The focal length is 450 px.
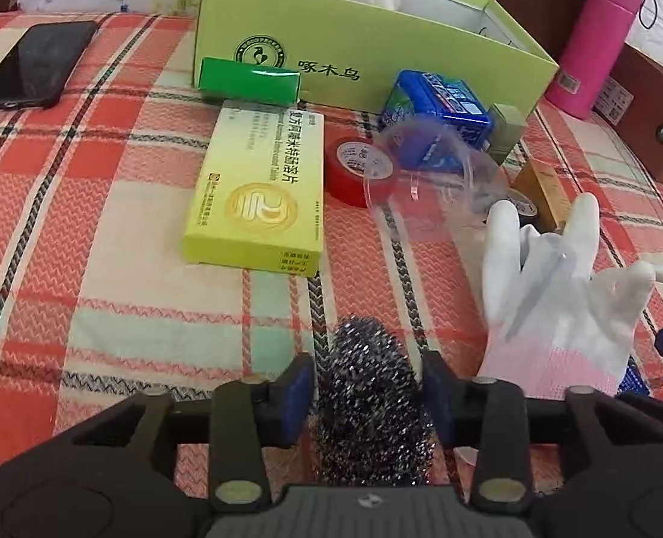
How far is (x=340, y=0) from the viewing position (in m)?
0.25

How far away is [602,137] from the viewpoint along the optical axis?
446mm

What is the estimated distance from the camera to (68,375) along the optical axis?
0.517 ft

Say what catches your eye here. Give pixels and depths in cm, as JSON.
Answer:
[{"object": "pink flask", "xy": [598, 46], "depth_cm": 40.0}, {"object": "steel scourer", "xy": [369, 405], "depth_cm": 13.8}, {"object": "green box", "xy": [362, 39], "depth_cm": 27.9}, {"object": "phone", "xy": [35, 65], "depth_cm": 26.7}]

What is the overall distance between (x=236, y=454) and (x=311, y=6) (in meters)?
0.27

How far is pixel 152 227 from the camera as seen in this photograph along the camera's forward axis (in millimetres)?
216

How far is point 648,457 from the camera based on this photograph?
5.7 centimetres

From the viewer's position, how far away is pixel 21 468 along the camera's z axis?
58 millimetres

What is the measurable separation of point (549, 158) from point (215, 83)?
307mm

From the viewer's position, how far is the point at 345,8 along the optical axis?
0.847 feet

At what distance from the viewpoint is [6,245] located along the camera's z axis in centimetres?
18.4

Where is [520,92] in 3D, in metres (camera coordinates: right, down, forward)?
(0.153, -0.144, 0.321)

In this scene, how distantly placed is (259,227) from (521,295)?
0.14 m

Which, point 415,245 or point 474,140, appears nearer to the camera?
point 415,245

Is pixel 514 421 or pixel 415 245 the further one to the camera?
pixel 415 245

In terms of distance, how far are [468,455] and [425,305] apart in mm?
84

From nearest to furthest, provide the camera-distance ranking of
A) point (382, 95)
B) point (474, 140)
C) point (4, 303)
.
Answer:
point (4, 303), point (474, 140), point (382, 95)

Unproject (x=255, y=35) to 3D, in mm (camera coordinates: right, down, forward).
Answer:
(-54, -157, 269)
